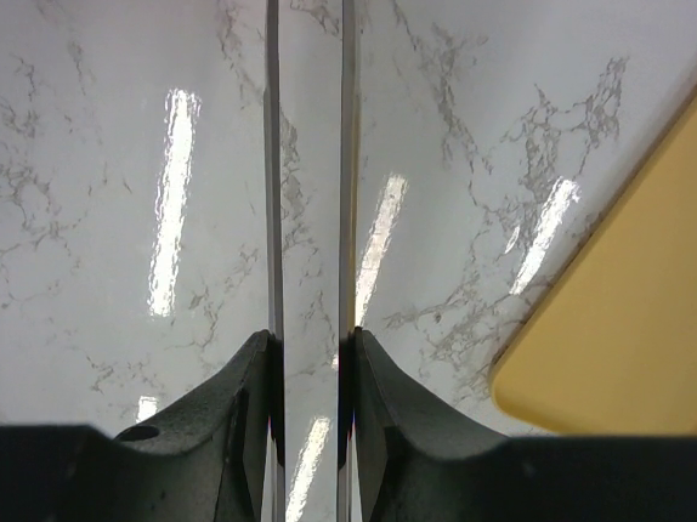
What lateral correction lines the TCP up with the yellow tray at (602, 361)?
0.224 m right
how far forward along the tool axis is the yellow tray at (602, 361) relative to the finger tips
approx. 0.103 m
